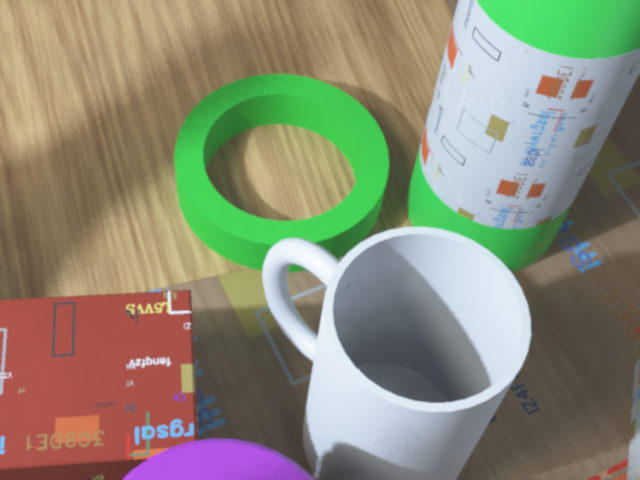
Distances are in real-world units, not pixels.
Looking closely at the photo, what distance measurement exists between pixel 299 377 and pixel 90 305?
0.11 metres

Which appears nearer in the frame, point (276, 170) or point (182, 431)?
point (182, 431)

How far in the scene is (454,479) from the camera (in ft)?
1.34

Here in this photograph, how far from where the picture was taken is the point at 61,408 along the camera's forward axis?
0.35m

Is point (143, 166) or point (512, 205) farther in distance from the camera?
point (143, 166)

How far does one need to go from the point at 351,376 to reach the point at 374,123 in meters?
0.20

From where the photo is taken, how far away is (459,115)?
0.40 meters

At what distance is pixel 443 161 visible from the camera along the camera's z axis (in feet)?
1.42

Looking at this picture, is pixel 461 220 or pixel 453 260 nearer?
pixel 453 260

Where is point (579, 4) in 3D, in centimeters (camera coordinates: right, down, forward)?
(8.6, -7.8, 33.0)

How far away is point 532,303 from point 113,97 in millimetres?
237

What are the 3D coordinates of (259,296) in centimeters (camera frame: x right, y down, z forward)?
(-2.8, 2.6, 46.1)

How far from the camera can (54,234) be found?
47.0 cm

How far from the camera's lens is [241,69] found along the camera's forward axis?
21.04 inches

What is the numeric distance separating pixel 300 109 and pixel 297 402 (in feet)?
0.51

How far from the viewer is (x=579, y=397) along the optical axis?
17.58 inches

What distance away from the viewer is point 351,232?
1.514ft

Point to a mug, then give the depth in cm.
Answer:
(406,342), 42.4 cm
